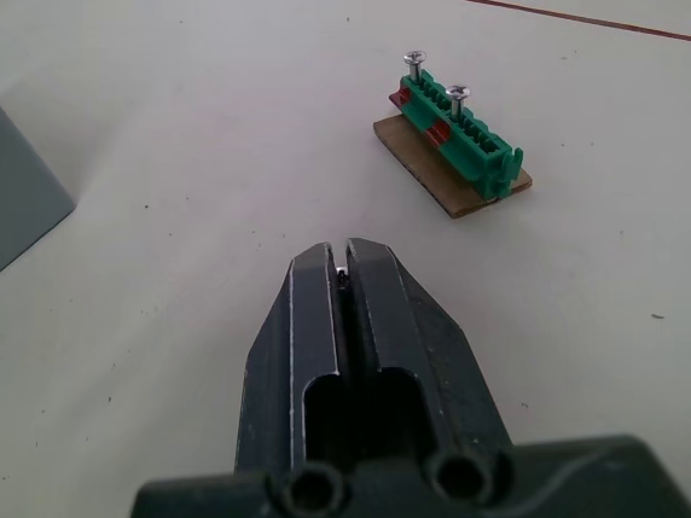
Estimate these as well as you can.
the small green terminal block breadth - 1.2 cm
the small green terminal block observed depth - 11.7 cm
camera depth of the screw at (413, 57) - 13.5 cm
